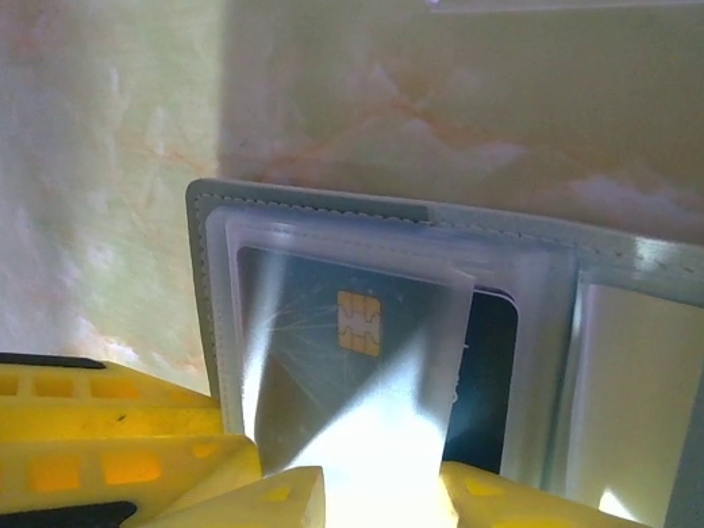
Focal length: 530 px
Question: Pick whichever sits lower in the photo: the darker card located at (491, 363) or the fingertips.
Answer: In the photo, the fingertips appear lower than the darker card located at (491, 363).

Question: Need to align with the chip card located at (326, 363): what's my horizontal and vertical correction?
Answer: The planar move that aligns the end effector with the chip card located at (326, 363) is 0.010 m to the left and 0.018 m up.

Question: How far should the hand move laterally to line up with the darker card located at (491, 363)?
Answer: In the left-right direction, the darker card located at (491, 363) is displaced from the claw by 0.017 m to the right.

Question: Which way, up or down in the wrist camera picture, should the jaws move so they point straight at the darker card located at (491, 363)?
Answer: In this camera frame, the fingers aim at the darker card located at (491, 363) once they move up.

